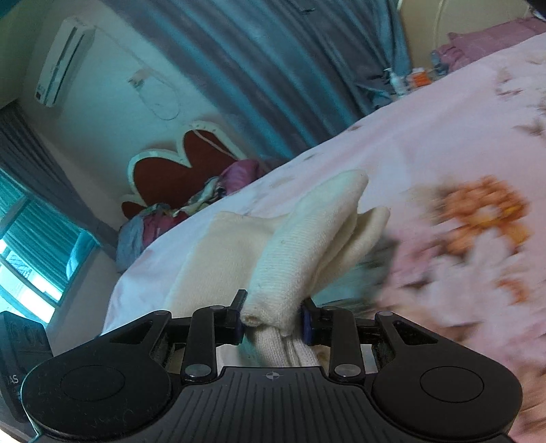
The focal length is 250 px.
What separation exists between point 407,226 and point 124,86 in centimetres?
195.1

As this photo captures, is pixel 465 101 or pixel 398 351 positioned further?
pixel 465 101

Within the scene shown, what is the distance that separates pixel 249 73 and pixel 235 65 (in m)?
0.095

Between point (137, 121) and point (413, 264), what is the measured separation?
1960 mm

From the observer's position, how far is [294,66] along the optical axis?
1.179 m

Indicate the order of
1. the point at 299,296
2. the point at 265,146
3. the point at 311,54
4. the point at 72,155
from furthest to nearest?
the point at 72,155 → the point at 265,146 → the point at 311,54 → the point at 299,296

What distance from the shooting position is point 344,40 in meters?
1.026

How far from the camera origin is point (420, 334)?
7.1 cm

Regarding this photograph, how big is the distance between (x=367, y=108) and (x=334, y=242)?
4.663 ft

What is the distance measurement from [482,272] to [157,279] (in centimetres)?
60.0

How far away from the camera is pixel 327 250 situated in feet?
0.463

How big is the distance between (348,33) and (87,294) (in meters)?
2.638

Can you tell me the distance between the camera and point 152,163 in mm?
1765

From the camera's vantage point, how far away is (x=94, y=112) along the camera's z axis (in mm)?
1498

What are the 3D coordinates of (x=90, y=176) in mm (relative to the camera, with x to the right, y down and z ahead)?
(-1747, -582, 1950)

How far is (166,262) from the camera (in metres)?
0.595

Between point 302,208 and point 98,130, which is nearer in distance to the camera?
point 302,208

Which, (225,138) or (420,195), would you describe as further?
(225,138)

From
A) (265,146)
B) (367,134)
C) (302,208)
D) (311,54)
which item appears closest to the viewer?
(302,208)

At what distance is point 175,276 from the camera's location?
20.13 inches

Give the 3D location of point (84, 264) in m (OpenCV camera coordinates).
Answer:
(-1.662, 0.248, 1.813)

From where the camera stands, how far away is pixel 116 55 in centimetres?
118.3

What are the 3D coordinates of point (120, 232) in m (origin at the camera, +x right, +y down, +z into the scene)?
(-1.365, -0.038, 2.016)
